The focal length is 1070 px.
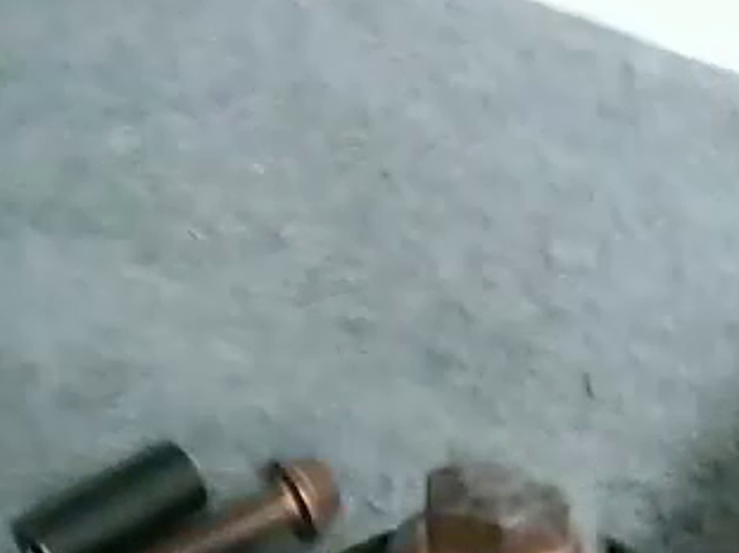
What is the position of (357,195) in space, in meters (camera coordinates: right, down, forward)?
(-0.003, -0.025, 0.335)

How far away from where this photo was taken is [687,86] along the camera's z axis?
0.42m

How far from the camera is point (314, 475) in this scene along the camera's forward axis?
9.19 inches

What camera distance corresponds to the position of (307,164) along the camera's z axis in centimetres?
34.5

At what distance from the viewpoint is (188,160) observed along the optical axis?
34.1 cm

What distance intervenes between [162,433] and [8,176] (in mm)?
108

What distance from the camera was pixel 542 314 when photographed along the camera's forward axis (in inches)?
11.81

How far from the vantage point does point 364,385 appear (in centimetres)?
27.2

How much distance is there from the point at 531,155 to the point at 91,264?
0.486 ft

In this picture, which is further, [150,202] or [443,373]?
[150,202]

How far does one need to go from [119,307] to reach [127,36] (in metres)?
0.14

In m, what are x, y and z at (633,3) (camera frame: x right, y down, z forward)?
(0.109, -0.114, 0.442)

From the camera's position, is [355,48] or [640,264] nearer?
[640,264]

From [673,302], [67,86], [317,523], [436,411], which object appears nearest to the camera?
[317,523]

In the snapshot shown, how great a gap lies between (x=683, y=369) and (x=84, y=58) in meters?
0.22

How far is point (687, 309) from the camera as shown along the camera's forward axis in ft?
1.01

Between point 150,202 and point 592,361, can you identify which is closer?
point 592,361

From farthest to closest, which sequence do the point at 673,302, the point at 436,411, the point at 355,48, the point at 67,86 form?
1. the point at 355,48
2. the point at 67,86
3. the point at 673,302
4. the point at 436,411

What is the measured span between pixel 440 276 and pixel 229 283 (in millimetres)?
58

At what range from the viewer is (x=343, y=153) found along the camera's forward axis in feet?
1.16

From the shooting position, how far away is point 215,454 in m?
0.25

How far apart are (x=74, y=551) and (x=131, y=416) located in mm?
47

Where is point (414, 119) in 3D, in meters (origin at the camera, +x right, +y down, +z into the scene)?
(0.016, -0.054, 0.374)
